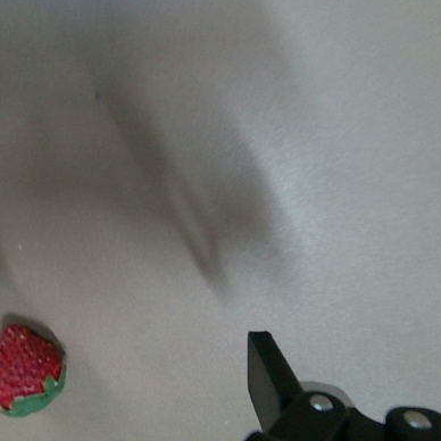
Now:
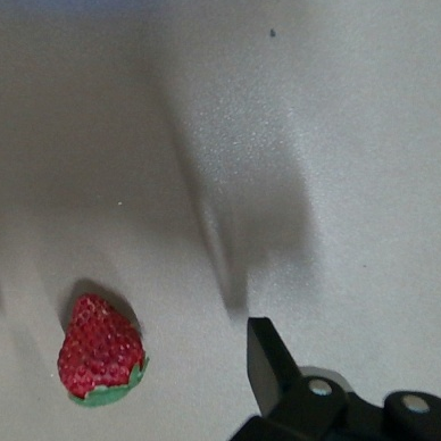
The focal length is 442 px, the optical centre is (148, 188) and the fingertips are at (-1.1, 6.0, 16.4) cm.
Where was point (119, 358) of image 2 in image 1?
[33, 371]
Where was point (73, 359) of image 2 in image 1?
out of view
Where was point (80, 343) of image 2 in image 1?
[1, 365]
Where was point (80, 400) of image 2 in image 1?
[6, 411]
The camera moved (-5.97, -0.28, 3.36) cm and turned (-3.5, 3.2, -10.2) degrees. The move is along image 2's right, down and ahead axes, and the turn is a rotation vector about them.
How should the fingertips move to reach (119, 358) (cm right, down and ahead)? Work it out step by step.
In image 1: (33, 371)
Lens distortion: small
Corrected for the turn = (33, 371) rotated by (3.5, -3.2, 10.2) degrees = (-19, 318)
Shift in x = -19 - 119 = -138 px
Pixels from centre = -19 - 148 = -167 px
Depth = (focal length * move right - pixels from centre * move ahead) / shift = (442 * (-5.97) - (-167) * 3.36) / (-138) = (-2638.74 - (-561.12)) / (-138) = -2077.62 / (-138) = 15.1 cm
Right of the camera = (x - centre x) * depth / focal length = (119 - 148) * 15.1 / 442 = -1.0 cm
Down from the camera = (y - centre y) * depth / focal length = (358 - 188) * 15.1 / 442 = 5.8 cm
From the fingertips = (right, down, depth) - fingertips = (-1.0, 5.8, 15.1) - (-1.1, 6.0, 16.4) = (0.1, -0.2, -1.3) cm
Between the fingers? yes
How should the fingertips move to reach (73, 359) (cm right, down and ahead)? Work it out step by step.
In image 1: out of view, so can't triangulate
Depth by eye: about 14.8 cm
Right of the camera = (x - centre x) * depth / focal length = (73 - 148) * 14.8 / 442 = -2.5 cm
Down from the camera = (y - centre y) * depth / focal length = (359 - 188) * 14.8 / 442 = 5.7 cm
From the fingertips = (right, down, depth) - fingertips = (-2.5, 5.7, 14.8) - (-1.1, 6.0, 16.4) = (-1.4, -0.3, -1.6) cm
Between the fingers? yes
